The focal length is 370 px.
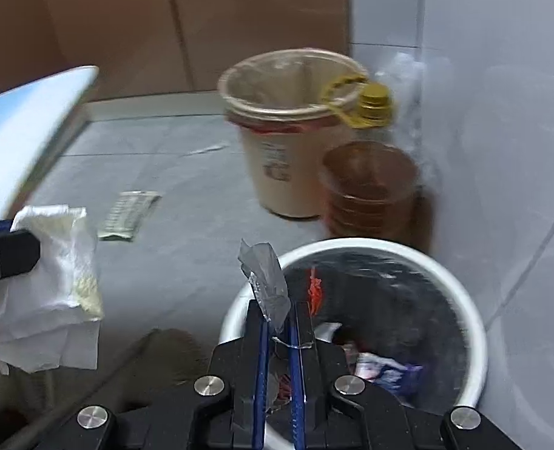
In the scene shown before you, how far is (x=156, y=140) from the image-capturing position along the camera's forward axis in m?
1.055

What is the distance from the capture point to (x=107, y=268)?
2.447 ft

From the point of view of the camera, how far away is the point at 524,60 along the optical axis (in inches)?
9.22

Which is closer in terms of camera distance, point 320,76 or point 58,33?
point 320,76

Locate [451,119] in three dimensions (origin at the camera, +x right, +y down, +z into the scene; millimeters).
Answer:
(249, -149, 480)

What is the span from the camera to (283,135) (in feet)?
1.965

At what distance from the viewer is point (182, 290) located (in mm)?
697

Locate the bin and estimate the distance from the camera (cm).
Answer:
(474, 318), 32.1 cm

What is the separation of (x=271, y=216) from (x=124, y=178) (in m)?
0.440

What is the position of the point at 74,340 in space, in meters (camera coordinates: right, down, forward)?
(-0.089, 0.052, 0.143)

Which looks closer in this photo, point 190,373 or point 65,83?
point 65,83

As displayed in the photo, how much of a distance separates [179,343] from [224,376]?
527 millimetres

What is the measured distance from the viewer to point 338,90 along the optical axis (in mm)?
501

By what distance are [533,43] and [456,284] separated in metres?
0.243

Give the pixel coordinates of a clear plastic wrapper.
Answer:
[267, 274]

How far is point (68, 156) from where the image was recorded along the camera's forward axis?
1065mm

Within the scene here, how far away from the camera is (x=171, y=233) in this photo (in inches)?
31.44

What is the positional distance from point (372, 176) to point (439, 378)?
0.299 m

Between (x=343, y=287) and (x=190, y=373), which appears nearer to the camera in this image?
(x=343, y=287)
